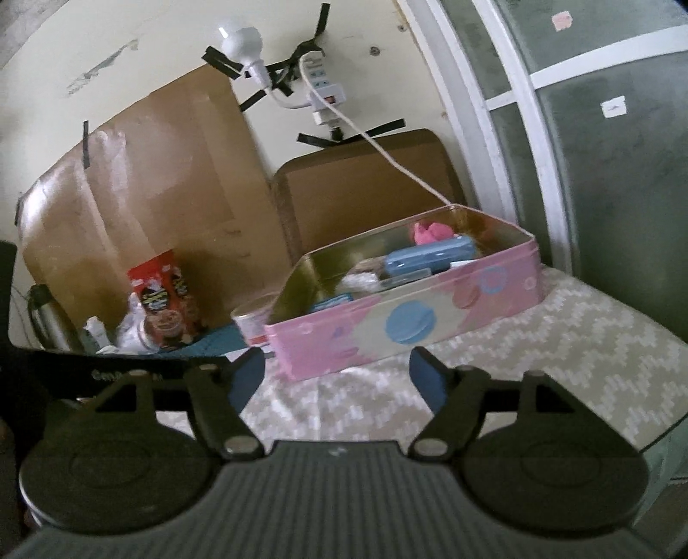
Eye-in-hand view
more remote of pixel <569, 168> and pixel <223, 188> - Pixel <223, 188>
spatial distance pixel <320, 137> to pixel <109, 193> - 49.3 cm
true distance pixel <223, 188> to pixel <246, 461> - 62.3 cm
